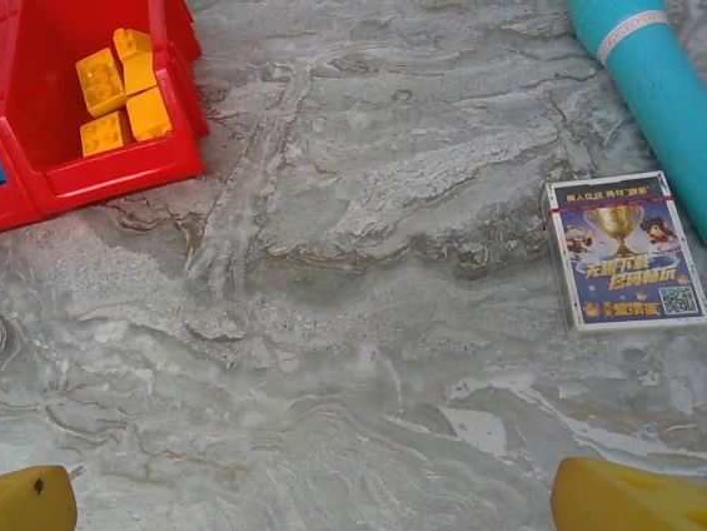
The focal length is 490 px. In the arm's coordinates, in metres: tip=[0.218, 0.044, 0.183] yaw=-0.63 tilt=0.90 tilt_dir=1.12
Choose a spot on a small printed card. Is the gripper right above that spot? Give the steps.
Small printed card: pixel (627, 276)
Where the gripper would land: (389, 513)
Offset right in the picture ≈ 0.132 m
Offset up in the picture ≈ 0.106 m
Picture right, in the arm's axes = (cos(yaw), sin(yaw)) = (cos(-0.63), sin(-0.63)) = (0.808, -0.589)
Picture up, in the arm's axes = (-sin(yaw), cos(yaw)) = (0.589, 0.808)
Move = offset right · picture right + offset up · picture up = 0.132 · (0.808, -0.589) + 0.106 · (0.589, 0.808) = (0.169, 0.008) m
New position = tip + move = (0.218, 0.044) + (0.169, 0.008) = (0.387, 0.052) m
Distance to move = √(0.169² + 0.008²) = 0.169 m
Lined up (within 0.02 m)? 0.169 ≥ 0.02, so no
